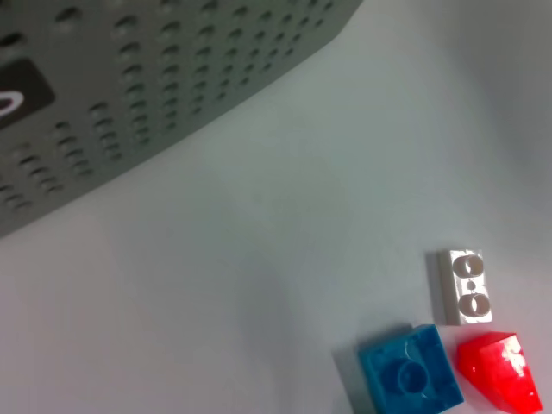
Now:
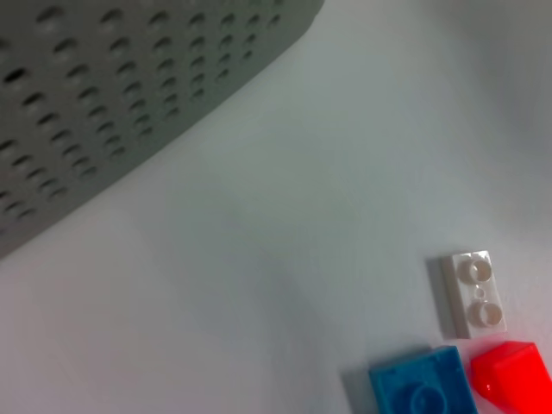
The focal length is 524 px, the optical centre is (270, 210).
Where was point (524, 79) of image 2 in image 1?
[524, 99]
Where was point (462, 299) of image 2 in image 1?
[456, 290]
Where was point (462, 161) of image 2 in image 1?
[464, 168]
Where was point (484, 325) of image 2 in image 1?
[473, 314]
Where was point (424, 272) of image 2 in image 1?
[423, 264]
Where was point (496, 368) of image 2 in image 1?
[481, 353]
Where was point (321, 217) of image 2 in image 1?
[335, 206]
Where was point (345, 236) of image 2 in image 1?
[355, 225]
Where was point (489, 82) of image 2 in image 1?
[493, 99]
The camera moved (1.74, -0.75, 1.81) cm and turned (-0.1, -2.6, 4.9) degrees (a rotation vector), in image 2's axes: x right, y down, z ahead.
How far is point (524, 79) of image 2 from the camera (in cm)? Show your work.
Match in image 1: (524, 99)
Lens distortion: small
Corrected for the turn = (524, 99) rotated by (0.1, 2.6, -4.9) degrees = (543, 73)
Disparity in x = 543 - 524 = 19 px
Pixels from centre = 543 - 270 = 273 px
Depth = (focal length · move right - pixels from centre · move ahead) / disparity = (524 · 1.74 - 273 · 1.81) / 19 = (911.76 - 494.13) / 19 = 417.63 / 19 = 22.0 cm
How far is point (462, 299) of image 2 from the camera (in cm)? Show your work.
Match in image 1: (456, 290)
Lens distortion: small
Corrected for the turn = (456, 290) rotated by (0.1, 2.6, -4.9) degrees = (489, 273)
Disparity in x = 489 - 462 = 27 px
Pixels from centre = 489 - 270 = 219 px
Depth = (focal length · move right - pixels from centre · move ahead) / disparity = (524 · 1.74 - 219 · 1.81) / 27 = (911.76 - 396.39) / 27 = 515.37 / 27 = 19.1 cm
